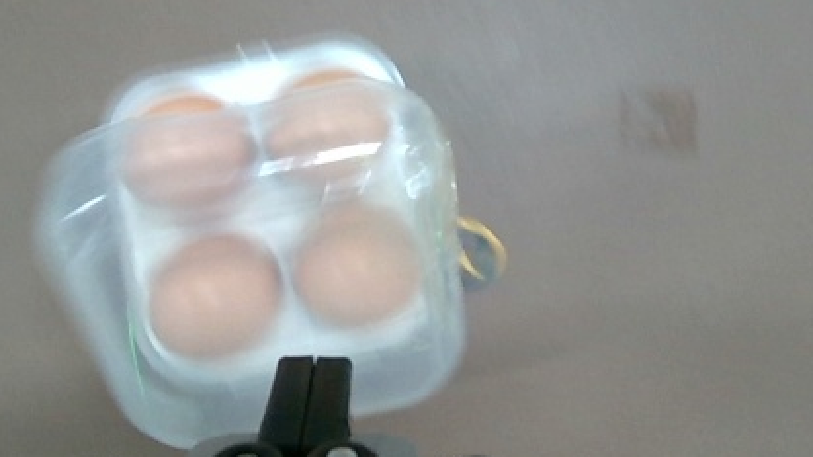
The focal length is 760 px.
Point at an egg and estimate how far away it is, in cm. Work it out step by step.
Pixel: (213, 303)
Opposite edges: (151, 296), (282, 296)
Apparent size = 282 - 151 = 131 px
True size ≈ 4.1 cm
Depth = focal length · true size / apparent size = 760 · 4.1 / 131 = 23.8 cm
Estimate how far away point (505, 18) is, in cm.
28.5
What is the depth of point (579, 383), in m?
0.270
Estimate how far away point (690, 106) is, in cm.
28.3
